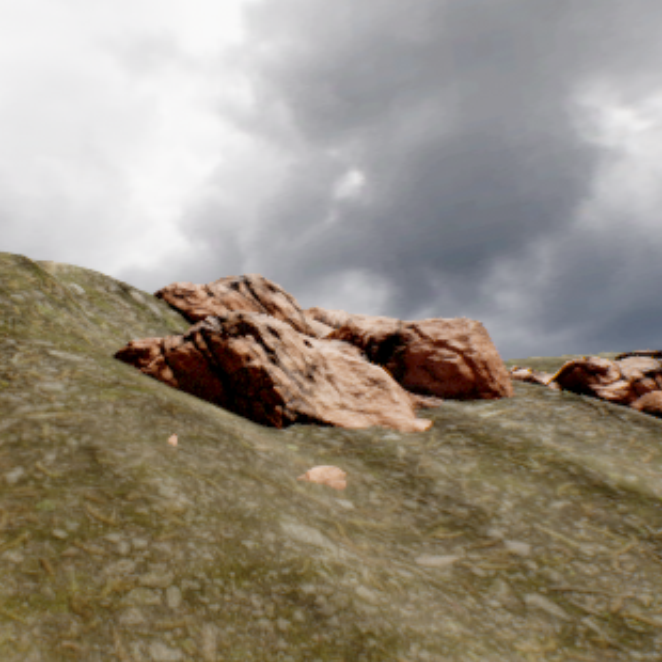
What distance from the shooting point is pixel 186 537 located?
74.6 feet

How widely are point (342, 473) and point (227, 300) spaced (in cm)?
3452

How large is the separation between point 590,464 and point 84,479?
78.1 feet

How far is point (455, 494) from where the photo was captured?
3153 cm

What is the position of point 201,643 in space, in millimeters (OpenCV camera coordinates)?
(-3529, 8138, 18612)

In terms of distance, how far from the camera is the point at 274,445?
110ft

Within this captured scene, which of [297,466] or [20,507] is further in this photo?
[297,466]

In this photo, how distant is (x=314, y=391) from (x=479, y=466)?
34.1 feet

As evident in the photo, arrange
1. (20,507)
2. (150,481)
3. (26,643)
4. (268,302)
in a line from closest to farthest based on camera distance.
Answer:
(26,643)
(20,507)
(150,481)
(268,302)

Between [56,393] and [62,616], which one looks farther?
[56,393]

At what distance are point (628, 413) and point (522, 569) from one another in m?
19.4

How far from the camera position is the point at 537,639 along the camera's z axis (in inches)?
905

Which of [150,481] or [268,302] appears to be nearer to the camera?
[150,481]

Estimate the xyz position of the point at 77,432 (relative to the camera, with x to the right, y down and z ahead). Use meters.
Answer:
(-10.97, 4.35, 28.71)

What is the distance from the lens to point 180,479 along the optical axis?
2644 centimetres

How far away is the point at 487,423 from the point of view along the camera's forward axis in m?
40.6

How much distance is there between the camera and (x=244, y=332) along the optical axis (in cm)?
4190

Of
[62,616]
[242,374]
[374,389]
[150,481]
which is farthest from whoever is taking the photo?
[374,389]

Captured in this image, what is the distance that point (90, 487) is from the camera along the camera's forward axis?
80.5 ft

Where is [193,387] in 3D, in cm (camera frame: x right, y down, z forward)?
(-799, 316, 3860)

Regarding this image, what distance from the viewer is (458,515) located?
2975cm

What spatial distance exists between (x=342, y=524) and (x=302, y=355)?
55.7ft

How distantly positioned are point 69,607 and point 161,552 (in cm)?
358
